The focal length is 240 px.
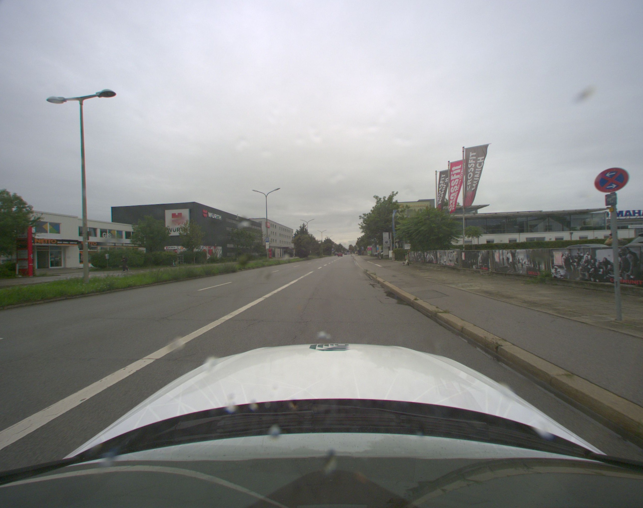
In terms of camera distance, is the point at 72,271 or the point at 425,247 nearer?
the point at 425,247

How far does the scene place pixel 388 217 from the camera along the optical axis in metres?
48.9

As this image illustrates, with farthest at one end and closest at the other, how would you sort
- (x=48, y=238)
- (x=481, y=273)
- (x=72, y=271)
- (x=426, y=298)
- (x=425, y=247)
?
(x=72, y=271), (x=48, y=238), (x=425, y=247), (x=481, y=273), (x=426, y=298)

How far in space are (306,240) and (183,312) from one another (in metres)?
46.7

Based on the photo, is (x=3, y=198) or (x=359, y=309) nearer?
(x=359, y=309)

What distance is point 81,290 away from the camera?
31.0ft

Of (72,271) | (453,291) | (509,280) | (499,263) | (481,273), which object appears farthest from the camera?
(72,271)

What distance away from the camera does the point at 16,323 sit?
5.85m

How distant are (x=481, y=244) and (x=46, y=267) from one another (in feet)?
226

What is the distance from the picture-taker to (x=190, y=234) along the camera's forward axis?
140ft

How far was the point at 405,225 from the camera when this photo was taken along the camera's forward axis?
22.1 m

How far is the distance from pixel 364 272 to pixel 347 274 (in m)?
1.64

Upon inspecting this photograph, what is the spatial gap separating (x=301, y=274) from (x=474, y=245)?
2589 centimetres

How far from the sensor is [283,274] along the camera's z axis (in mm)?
20405

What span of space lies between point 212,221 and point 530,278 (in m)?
57.7

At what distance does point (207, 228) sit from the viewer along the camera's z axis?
53208 millimetres

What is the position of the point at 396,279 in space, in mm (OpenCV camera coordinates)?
(3819, 1455, 12971)

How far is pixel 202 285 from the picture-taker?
520 inches

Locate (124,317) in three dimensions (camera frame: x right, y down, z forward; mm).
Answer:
(-5349, 1702, 6396)

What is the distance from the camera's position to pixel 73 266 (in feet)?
122

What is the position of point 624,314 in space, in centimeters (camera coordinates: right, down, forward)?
(576, 117, 464)

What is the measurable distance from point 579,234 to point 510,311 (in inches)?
1957

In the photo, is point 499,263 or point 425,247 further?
point 425,247
